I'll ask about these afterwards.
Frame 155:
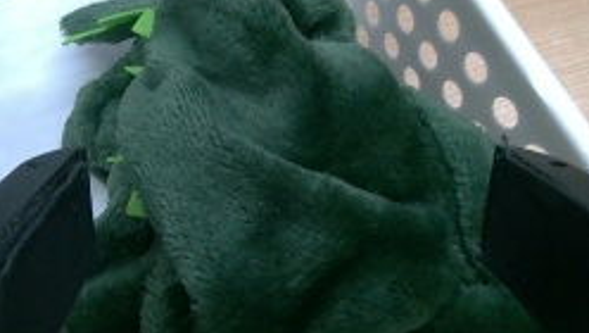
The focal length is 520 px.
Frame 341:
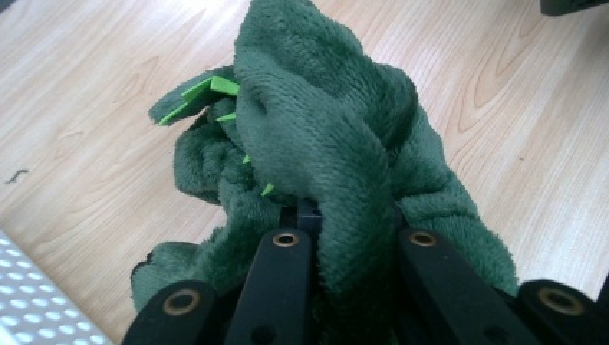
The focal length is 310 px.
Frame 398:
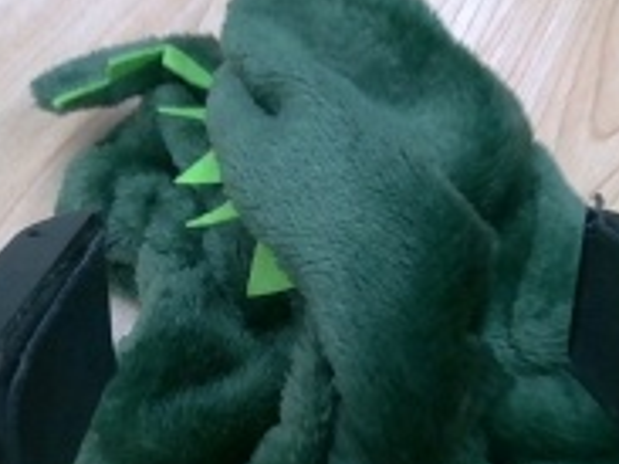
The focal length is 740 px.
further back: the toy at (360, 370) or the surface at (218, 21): surface at (218, 21)
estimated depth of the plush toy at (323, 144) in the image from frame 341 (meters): 0.074
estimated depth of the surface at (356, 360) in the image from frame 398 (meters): 0.104
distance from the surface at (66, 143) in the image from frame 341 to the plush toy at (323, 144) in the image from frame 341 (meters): 0.300
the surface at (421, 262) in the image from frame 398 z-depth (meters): 0.104
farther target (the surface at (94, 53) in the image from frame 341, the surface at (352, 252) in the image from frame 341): surface at (94, 53) in the image from frame 341
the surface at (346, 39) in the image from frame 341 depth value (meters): 0.080
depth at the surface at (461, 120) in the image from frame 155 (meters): 0.137
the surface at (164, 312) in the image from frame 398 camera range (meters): 0.141
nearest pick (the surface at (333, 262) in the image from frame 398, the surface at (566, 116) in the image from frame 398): surface at (333, 262) in the image from frame 398
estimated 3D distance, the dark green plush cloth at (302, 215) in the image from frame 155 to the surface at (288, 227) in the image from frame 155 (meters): 0.004
